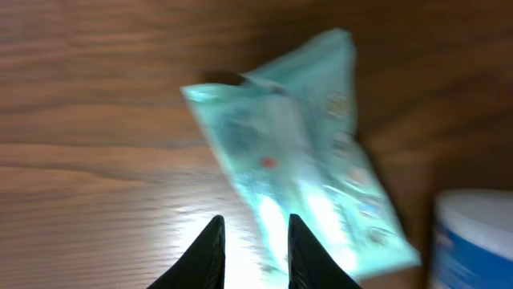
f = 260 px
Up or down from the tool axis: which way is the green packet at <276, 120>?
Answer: up
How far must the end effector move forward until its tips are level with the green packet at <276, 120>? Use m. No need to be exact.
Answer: 0.06 metres
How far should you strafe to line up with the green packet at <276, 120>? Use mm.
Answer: right: 12 millimetres
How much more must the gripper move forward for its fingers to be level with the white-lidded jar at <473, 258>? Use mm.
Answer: 13 millimetres
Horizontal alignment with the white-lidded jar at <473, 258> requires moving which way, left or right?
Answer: right
